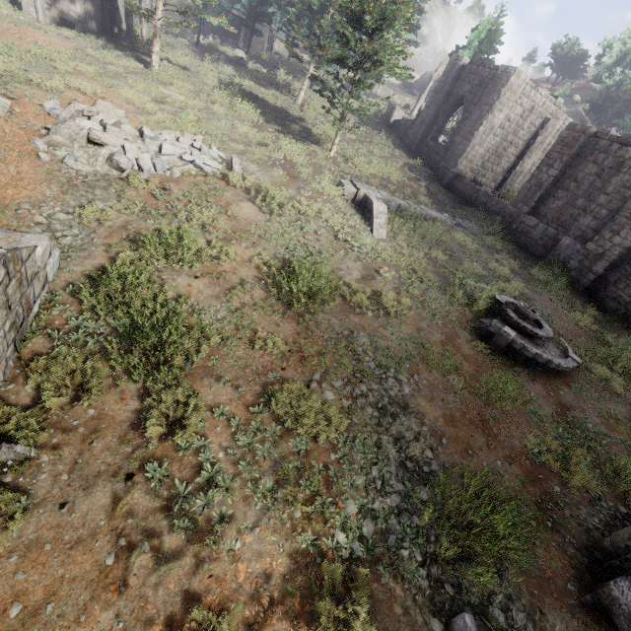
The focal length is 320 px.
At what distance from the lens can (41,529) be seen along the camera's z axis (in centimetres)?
398

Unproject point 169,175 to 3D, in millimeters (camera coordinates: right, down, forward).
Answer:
(-4840, -4644, 10430)

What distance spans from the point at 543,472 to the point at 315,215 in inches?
397

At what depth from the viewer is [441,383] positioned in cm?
790

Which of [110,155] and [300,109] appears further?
[300,109]

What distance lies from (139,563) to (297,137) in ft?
62.1

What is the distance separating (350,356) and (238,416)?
10.2 ft

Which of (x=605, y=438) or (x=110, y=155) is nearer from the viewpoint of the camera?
(x=605, y=438)

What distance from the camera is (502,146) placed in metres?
21.3

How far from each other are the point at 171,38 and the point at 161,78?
51.0ft

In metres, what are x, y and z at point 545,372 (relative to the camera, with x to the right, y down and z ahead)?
(6.83, 1.68, 9.36)

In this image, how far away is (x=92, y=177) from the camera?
29.3ft

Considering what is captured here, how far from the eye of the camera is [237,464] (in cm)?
520

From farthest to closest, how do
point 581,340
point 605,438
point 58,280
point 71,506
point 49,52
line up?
1. point 49,52
2. point 581,340
3. point 605,438
4. point 58,280
5. point 71,506

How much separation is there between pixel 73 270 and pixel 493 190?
2646 centimetres

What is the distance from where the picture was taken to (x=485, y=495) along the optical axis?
586 cm

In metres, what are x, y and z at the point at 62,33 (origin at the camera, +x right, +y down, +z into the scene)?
(-12.77, -14.27, 15.94)

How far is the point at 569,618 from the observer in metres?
4.68

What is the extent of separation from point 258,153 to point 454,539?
14.4 metres

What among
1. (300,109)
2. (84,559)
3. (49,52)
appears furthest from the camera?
(300,109)

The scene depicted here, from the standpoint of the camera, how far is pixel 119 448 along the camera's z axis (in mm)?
4879

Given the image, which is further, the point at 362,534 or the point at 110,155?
the point at 110,155

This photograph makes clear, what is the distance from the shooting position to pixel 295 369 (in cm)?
695
